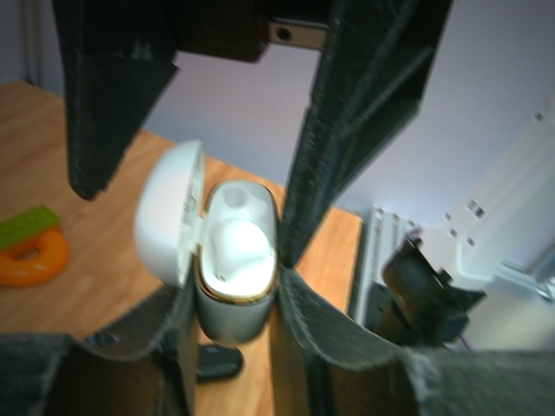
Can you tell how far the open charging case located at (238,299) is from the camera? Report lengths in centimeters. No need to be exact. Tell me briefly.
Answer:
Depth: 10 cm.
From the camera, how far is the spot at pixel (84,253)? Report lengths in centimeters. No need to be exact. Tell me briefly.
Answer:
47 cm.
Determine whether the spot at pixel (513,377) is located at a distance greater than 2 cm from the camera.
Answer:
Yep.
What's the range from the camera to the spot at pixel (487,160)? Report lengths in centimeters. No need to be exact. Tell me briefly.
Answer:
67 cm from the camera.
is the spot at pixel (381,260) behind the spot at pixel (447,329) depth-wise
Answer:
Yep.
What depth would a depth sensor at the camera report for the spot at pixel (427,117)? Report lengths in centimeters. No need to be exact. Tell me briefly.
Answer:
The spot at pixel (427,117) sits about 66 cm away.
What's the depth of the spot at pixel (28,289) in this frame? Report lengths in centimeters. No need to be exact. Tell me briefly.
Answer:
Around 40 cm.
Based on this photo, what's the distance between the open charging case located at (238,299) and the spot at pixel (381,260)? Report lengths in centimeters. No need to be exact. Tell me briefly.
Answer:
approx 56 cm
